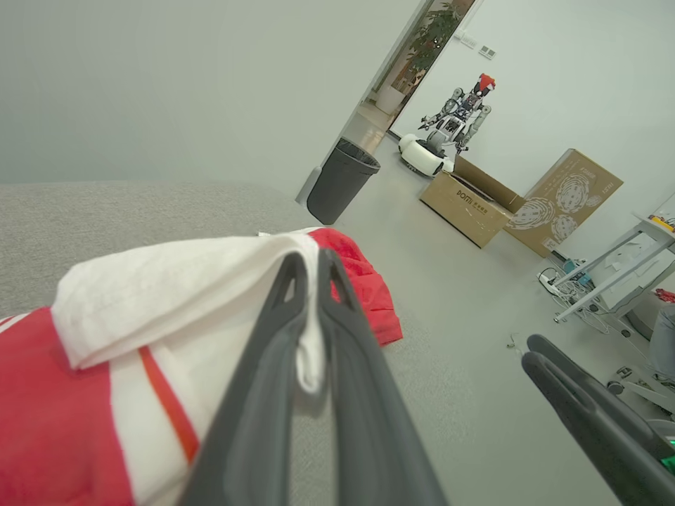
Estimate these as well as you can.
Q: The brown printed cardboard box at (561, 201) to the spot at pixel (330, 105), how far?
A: 2.88 metres
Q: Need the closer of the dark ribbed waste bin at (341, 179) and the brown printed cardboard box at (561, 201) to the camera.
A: the dark ribbed waste bin
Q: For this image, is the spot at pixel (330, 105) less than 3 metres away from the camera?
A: yes
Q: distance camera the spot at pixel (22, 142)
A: 0.53 metres
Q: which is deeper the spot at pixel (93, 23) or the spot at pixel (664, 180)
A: the spot at pixel (664, 180)
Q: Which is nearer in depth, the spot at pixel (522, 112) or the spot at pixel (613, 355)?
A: the spot at pixel (613, 355)
